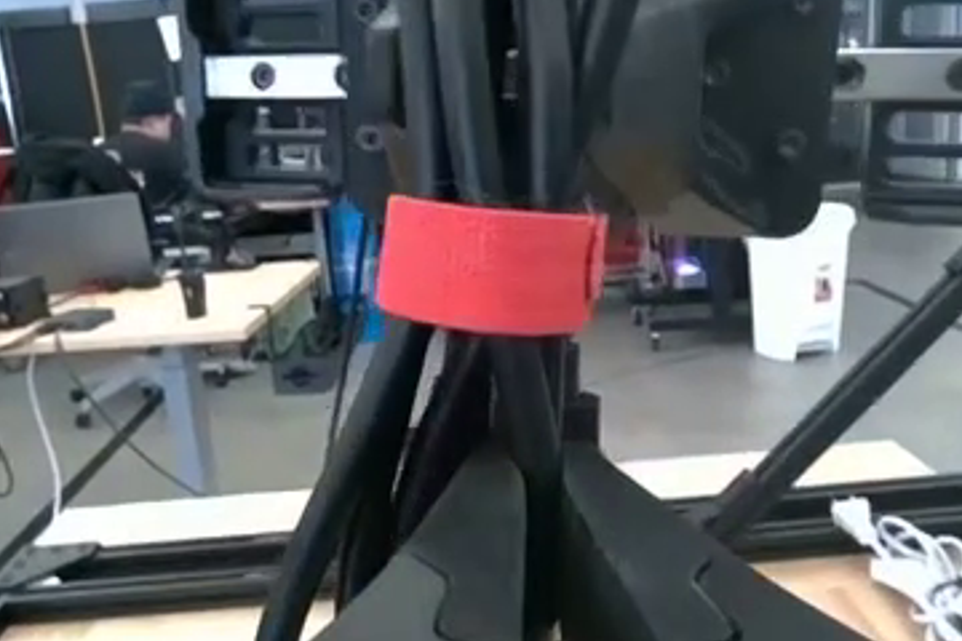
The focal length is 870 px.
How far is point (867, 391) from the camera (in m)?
0.579
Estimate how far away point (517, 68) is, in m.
0.096
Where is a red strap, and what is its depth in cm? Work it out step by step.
Location: (490, 265)
Edge pixels: (381, 259), (602, 280)
Size in pixels = √((602 - 381)² + (280 - 259)²) = 222 px
True size ≈ 2.4 cm
Distance = focal length × true size / size in pixels = 870 × 2.4 / 222 = 9.4 cm
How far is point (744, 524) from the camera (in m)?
0.604
